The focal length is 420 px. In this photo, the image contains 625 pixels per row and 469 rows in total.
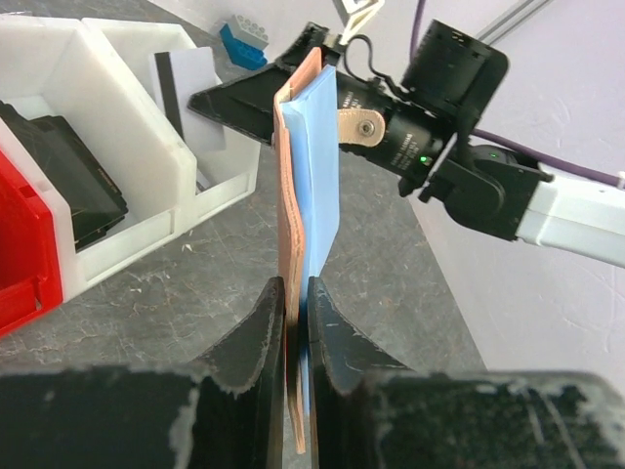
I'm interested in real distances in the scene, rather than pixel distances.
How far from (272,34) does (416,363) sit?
0.566m

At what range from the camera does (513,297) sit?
0.791 m

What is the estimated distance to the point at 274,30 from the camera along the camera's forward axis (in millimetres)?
695

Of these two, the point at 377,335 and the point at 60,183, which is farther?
the point at 377,335

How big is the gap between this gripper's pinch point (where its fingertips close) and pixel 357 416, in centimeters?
11.5

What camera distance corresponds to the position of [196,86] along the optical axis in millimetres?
352

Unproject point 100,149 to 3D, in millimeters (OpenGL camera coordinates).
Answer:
(-181, 72, -353)

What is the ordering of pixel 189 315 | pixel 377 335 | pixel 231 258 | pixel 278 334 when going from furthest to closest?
pixel 377 335 > pixel 231 258 > pixel 189 315 > pixel 278 334

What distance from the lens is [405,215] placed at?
0.842 m

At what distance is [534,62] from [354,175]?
1.362ft

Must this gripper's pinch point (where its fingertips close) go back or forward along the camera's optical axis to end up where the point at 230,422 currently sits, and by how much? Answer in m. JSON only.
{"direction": "back", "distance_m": 0.109}

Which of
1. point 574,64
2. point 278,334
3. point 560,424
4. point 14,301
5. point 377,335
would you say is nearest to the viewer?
point 560,424

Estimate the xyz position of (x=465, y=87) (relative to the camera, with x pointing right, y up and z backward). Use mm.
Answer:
(111, 107, -310)

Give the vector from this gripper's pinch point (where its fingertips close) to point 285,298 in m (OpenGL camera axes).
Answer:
(-0.002, 0.001, 0.030)

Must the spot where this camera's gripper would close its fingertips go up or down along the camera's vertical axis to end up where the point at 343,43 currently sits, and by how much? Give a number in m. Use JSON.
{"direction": "up", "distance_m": 0.162}

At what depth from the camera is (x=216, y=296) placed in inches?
15.42

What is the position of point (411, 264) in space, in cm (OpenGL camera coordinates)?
(17.5, -5.3, -75.0)

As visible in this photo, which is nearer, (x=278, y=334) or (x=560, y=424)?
(x=560, y=424)

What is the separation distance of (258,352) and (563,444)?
0.200ft

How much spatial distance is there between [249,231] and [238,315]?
0.108 metres

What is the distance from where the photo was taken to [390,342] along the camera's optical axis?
0.573 meters

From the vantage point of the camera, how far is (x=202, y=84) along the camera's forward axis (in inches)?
13.87

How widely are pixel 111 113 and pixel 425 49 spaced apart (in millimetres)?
248

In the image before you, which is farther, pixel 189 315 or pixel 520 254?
pixel 520 254

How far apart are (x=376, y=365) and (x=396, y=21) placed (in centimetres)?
81.2

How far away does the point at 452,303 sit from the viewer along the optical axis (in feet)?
2.639

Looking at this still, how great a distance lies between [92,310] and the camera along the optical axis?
302mm
